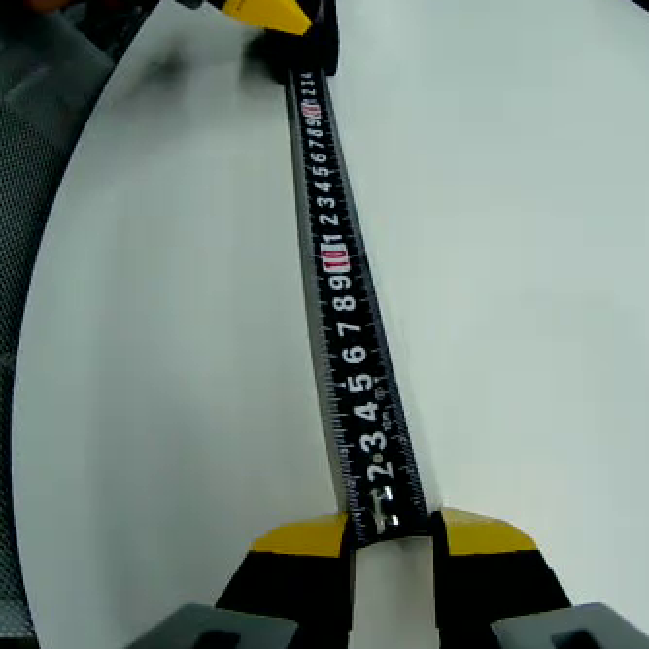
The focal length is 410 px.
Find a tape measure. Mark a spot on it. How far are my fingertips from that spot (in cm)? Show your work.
Where the fingertips would meet: at (392, 509), depth ≈ 12.5 cm
Tape measure: at (358, 391), depth ≈ 13.5 cm
Ahead = object depth − fingertip depth = 13.5 − 12.5 = 1.0 cm
Right of the fingertips ≈ -1.1 cm
Down from the fingertips ≈ -3.8 cm
Straight-line distance = √(ahead² + right² + down²) = √(1.0² + (-1.1)² + (-3.8)²) = 4.1 cm
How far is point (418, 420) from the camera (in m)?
0.138
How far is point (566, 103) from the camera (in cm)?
21.1
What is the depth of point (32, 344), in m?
0.154
